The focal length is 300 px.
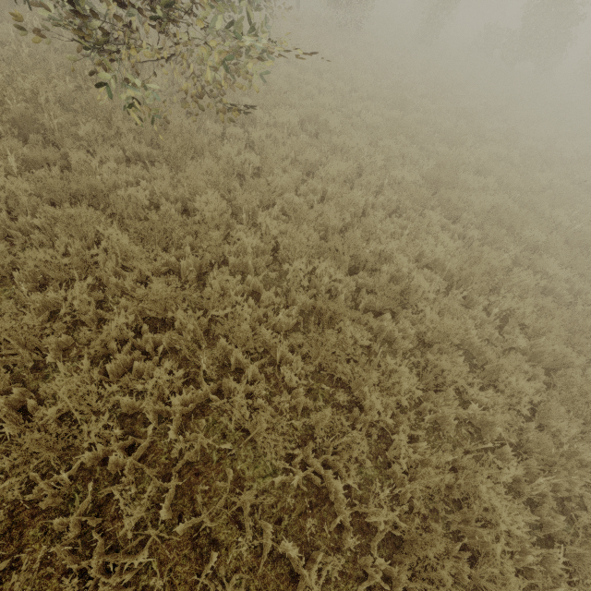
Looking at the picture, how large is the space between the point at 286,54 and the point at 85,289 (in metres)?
12.6

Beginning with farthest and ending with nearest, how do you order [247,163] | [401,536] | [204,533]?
[247,163], [401,536], [204,533]

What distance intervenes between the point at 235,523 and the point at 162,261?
3.29 metres

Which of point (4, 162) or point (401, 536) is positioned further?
point (4, 162)

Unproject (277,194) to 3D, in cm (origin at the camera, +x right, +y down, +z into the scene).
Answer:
(-36, -200, 586)

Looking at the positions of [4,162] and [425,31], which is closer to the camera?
[4,162]

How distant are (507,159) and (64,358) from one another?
1338 cm

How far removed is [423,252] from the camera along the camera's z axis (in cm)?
594

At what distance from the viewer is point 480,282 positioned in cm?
580

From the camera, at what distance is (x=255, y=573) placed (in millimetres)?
2730

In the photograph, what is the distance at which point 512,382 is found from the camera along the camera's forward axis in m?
4.11

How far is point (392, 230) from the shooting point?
6.19 m

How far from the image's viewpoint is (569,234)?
727 centimetres

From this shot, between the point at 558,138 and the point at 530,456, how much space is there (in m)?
14.1

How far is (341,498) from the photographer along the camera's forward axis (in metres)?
3.08

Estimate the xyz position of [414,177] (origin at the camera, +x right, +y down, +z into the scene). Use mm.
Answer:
(2924, -2901, 7281)

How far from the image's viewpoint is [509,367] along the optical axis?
413 cm

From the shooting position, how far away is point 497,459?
3.88 meters

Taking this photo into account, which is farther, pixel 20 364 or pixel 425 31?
pixel 425 31

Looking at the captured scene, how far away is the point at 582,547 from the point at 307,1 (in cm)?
3287

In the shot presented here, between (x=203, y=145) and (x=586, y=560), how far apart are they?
8.36 m

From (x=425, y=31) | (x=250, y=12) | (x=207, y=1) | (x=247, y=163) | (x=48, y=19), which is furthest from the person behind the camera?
(x=425, y=31)

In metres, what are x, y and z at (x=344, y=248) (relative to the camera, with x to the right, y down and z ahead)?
(0.84, -0.80, 5.04)
